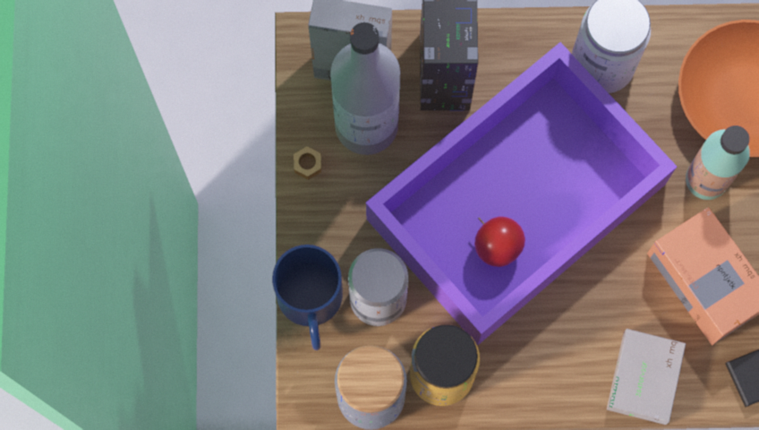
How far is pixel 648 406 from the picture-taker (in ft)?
6.119

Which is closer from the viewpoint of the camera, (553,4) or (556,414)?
(556,414)

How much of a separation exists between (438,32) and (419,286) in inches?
11.98

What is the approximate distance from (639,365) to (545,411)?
0.120 meters

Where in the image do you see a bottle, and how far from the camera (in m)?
[365, 92], 1.769 m

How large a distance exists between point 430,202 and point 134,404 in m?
0.481

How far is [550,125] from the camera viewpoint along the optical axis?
77.64 inches

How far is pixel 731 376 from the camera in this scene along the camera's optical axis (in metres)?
1.894

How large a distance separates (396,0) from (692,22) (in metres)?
1.086

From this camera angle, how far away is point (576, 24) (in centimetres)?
200.8

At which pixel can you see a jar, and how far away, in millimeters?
[444, 365], 1770 millimeters

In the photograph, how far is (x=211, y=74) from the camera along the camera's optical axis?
2.986 meters

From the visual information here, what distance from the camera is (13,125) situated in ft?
4.659

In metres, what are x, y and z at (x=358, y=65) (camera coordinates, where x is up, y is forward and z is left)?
(0.158, 1.731, 0.022)

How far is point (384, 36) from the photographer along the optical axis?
5.957 ft

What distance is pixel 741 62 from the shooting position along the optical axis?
1991 millimetres

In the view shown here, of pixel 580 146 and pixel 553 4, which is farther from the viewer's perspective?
pixel 553 4

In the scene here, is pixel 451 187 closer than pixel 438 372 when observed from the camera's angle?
No

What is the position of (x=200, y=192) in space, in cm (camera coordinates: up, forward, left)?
(4.1, 293.1, 32.0)
